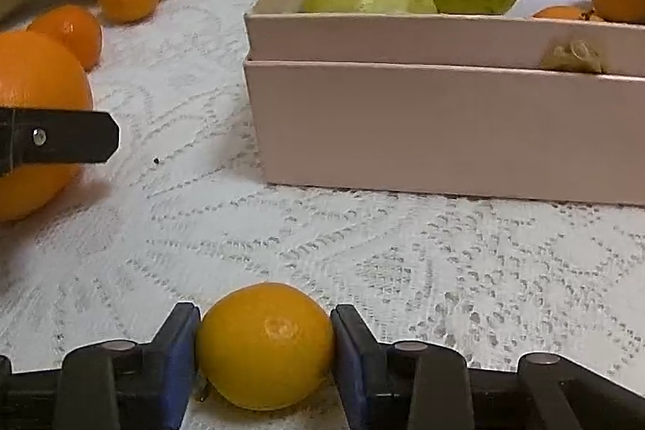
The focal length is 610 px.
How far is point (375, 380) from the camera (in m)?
0.100
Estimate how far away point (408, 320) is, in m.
0.171
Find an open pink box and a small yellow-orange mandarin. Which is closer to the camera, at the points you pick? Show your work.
Open pink box: pixel (496, 134), depth ≈ 18.8 cm
Small yellow-orange mandarin: pixel (265, 342), depth ≈ 12.2 cm
Comparison: 12.2 < 18.8
Closer to the camera: small yellow-orange mandarin
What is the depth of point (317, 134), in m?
0.208
